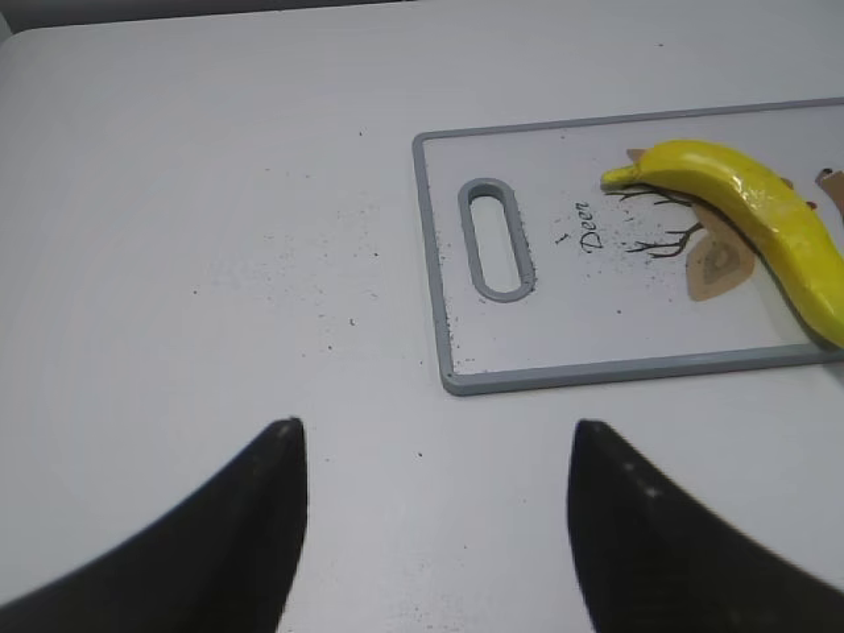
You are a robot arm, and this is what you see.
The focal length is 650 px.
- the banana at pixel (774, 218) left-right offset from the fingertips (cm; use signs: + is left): -20.7
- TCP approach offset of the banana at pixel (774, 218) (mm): 288
